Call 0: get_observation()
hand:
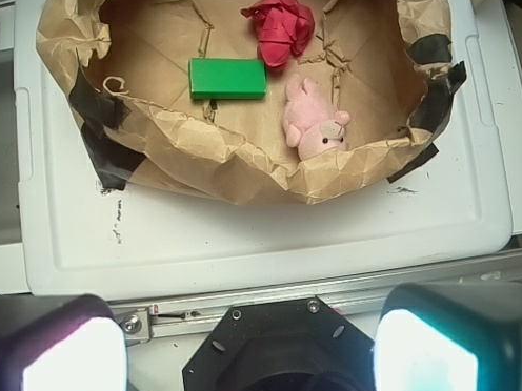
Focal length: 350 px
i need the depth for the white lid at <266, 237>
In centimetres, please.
Roughly 29.5 cm.
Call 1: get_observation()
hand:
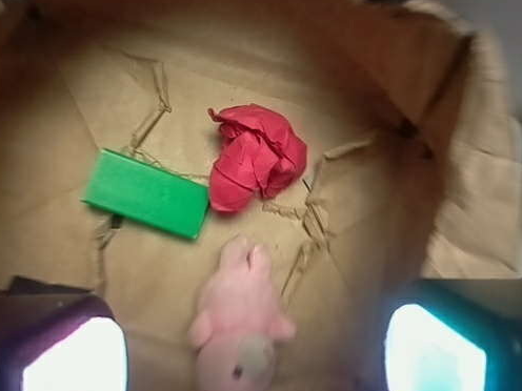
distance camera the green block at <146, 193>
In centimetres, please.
18.4 cm, roughly.
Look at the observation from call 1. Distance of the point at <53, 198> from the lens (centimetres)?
The depth is 18.7 cm.
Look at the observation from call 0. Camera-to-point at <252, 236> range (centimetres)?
Its depth is about 29.4 cm.
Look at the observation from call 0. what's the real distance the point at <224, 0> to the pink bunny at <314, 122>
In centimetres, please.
Roughly 14.7 cm in a straight line.
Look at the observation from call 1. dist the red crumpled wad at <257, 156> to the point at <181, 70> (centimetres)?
It comes to 8.3 cm.
